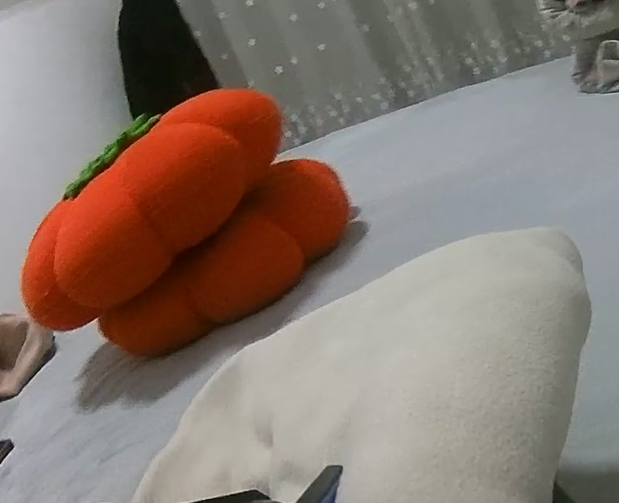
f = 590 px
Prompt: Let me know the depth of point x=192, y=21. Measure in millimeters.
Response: ~2765 mm

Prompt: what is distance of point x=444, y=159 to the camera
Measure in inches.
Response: ~33.6 in

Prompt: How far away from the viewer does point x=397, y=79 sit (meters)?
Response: ~2.491 m

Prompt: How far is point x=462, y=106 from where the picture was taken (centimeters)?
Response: ~120.2 cm

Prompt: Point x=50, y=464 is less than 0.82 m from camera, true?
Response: yes

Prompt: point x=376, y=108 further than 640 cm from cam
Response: no

